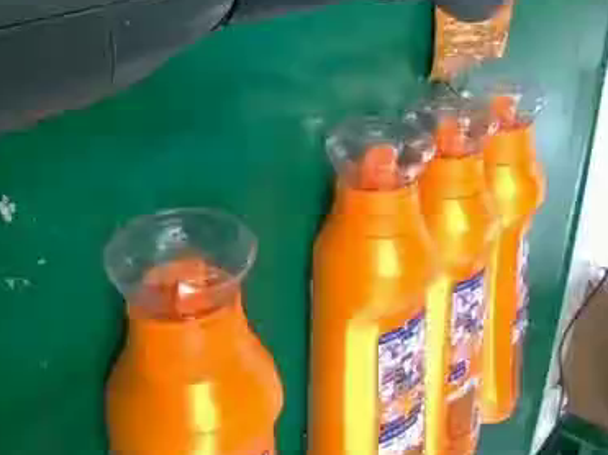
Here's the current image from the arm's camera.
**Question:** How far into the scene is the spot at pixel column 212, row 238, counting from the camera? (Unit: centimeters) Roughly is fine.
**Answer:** It's roughly 30 centimeters from the lens.

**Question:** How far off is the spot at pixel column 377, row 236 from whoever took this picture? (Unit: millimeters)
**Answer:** Close to 395 millimeters.

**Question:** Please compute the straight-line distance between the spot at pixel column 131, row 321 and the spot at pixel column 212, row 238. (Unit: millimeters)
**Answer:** They're about 47 millimeters apart.

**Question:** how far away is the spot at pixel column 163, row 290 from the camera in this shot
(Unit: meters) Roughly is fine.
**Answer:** Around 0.28 meters.

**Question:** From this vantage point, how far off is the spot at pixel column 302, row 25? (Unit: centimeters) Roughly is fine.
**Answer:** I'd estimate 36 centimeters.

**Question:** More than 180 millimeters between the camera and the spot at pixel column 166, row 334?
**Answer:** Yes.

